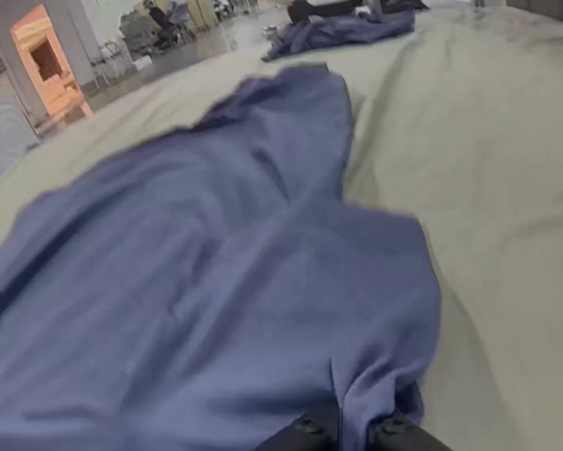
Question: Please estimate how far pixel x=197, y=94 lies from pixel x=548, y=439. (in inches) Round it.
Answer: 30 in.

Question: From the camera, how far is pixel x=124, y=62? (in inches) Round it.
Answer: 225 in.

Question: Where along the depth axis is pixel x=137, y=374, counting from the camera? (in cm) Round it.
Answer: 19 cm.

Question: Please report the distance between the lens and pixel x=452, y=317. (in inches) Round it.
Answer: 7 in.

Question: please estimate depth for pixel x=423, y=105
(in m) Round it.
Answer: 0.37 m.

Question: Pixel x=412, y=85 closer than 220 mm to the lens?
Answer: No.

